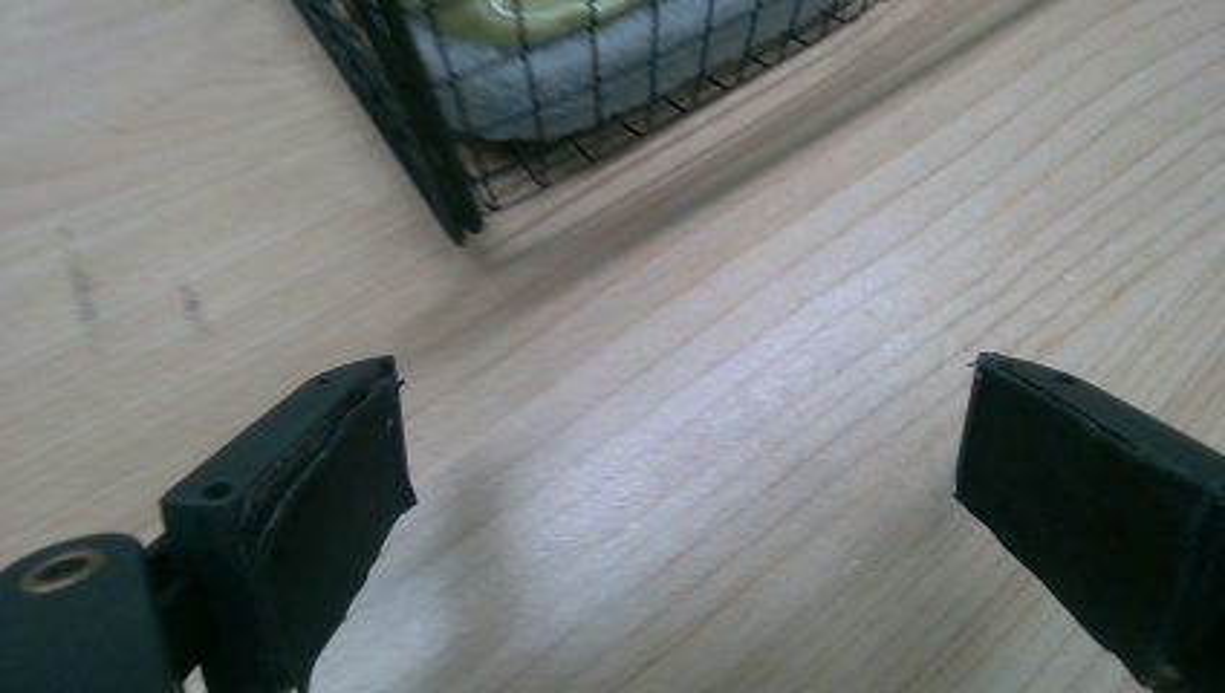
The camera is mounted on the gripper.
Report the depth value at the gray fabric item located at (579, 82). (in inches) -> 5.5 inches
